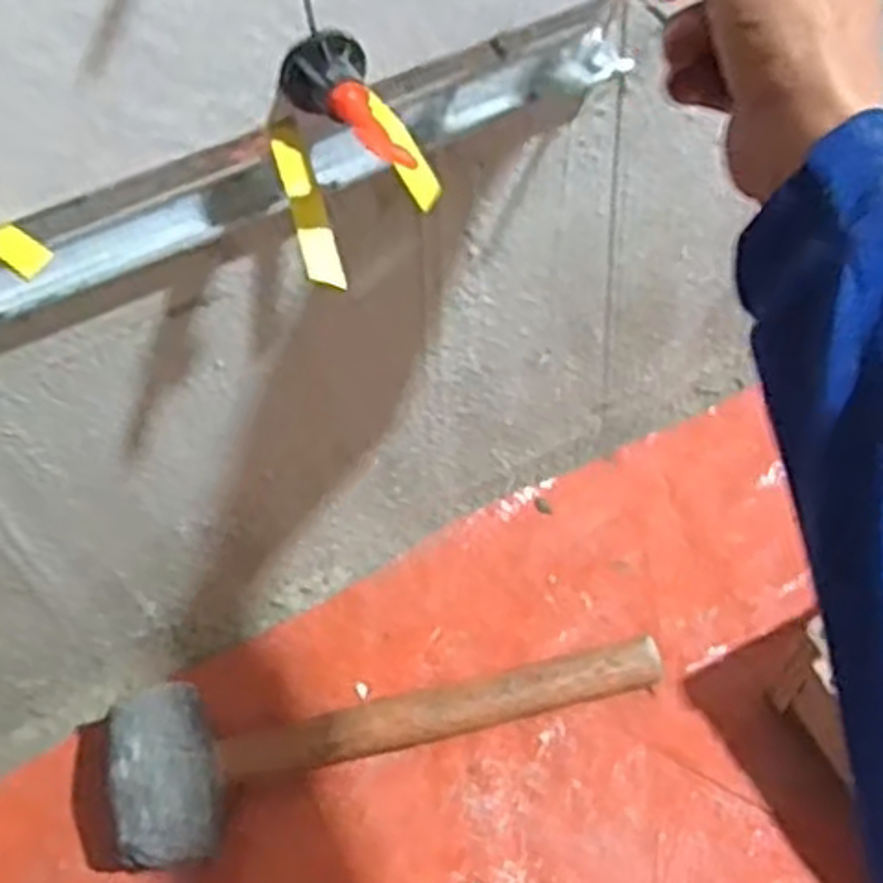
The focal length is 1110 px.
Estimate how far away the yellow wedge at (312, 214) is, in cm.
42.0
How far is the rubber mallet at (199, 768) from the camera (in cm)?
66.1
